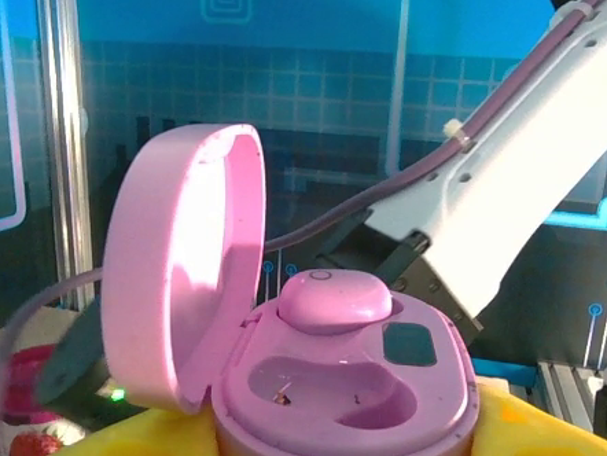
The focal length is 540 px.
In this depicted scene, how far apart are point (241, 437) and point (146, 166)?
36mm

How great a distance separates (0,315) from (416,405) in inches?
33.44

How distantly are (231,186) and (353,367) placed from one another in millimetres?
43

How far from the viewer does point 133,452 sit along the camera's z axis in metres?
0.07

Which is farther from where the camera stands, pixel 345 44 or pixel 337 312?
pixel 345 44

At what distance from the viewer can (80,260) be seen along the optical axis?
2.887ft

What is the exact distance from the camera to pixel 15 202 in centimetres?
79.2

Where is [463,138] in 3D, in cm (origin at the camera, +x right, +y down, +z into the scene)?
(7.8, -4.4, 25.7)

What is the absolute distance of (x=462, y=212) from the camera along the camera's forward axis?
0.765 ft

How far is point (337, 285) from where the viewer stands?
0.305 feet

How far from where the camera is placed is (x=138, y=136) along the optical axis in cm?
82.9

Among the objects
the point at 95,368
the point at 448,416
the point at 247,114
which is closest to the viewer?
the point at 448,416

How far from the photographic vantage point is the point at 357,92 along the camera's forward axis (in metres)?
0.72

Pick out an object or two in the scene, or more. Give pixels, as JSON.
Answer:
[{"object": "open pink pebble-shaped charging case", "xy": [353, 427]}]

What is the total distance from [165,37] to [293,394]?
2.579 ft

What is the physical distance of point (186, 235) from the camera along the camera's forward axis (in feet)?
0.29

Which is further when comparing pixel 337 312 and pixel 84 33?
pixel 84 33

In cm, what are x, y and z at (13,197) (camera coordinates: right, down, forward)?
(-41.4, -4.4, 78.6)
